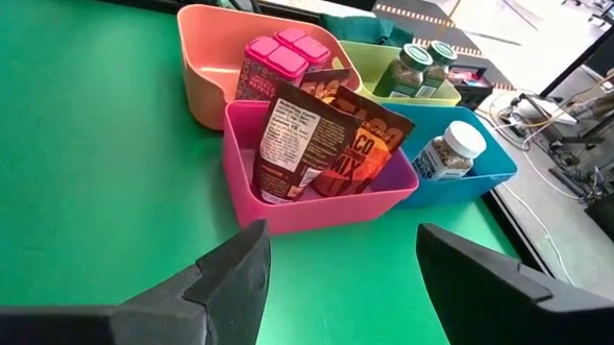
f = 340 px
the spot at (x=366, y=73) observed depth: 55.1 centimeters.
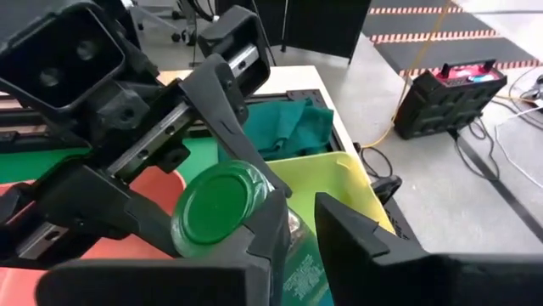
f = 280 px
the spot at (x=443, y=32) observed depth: 274.4 centimeters.
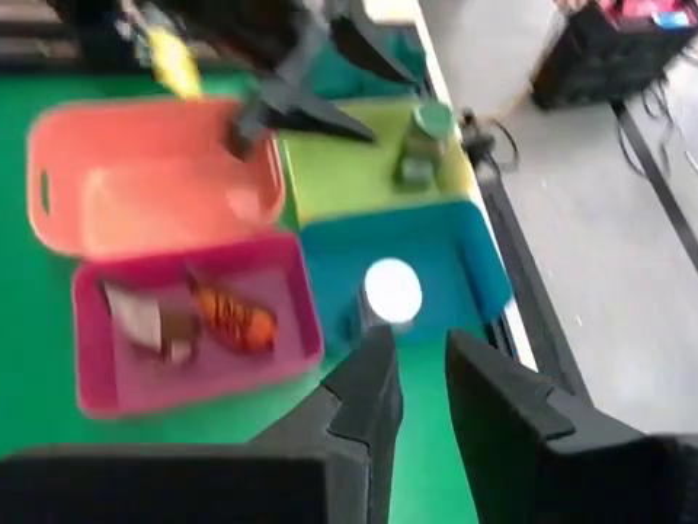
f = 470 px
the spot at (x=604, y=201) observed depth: 170.9 centimeters.
